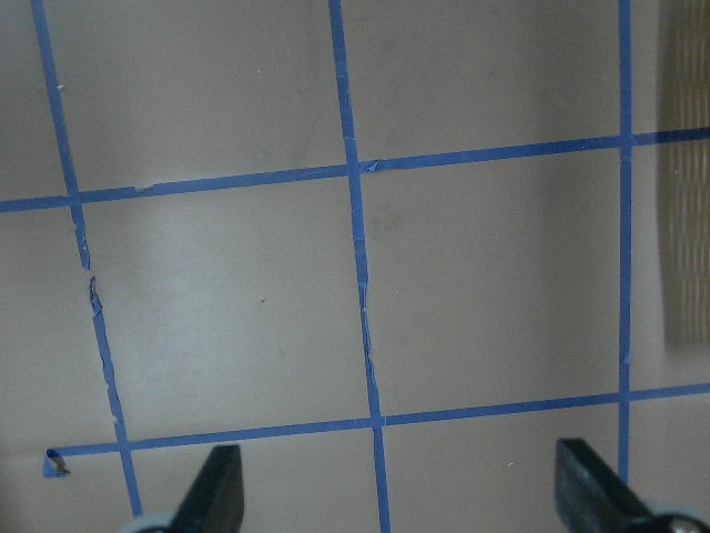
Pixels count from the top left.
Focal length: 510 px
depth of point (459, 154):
44.6cm
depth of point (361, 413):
49.4cm
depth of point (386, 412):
49.4cm
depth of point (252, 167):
44.6cm
